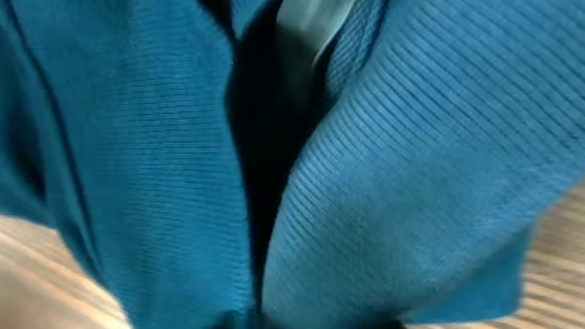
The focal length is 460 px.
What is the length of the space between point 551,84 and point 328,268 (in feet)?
0.167

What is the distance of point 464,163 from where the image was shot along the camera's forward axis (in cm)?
7.9

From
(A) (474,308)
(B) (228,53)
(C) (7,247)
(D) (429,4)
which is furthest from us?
(C) (7,247)

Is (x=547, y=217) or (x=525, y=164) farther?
(x=547, y=217)

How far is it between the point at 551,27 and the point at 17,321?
40.3 centimetres

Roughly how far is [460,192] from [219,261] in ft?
0.189

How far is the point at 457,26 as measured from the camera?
0.073 meters

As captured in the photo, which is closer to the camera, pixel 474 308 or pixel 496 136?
pixel 496 136

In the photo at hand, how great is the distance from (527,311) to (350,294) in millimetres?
74

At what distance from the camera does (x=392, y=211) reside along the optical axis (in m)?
0.084

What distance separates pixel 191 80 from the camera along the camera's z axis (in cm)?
10.8

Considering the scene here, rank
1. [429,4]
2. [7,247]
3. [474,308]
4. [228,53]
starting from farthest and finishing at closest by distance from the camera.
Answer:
[7,247], [474,308], [228,53], [429,4]

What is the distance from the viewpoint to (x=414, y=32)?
0.076 m

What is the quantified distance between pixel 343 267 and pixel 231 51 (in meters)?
0.052

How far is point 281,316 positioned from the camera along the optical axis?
0.095 m

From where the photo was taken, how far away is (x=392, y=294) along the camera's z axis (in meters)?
0.087

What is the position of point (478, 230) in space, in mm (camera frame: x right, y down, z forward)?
(34, 12, 82)

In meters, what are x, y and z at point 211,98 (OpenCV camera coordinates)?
(-0.018, -0.015, 0.107)

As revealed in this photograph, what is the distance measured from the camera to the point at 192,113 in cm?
10.9

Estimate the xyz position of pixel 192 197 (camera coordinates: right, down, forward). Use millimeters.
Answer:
(-24, 8, 112)

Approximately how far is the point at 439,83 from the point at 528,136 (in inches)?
0.67

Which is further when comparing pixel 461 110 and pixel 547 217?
pixel 547 217

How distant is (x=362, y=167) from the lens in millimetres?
84
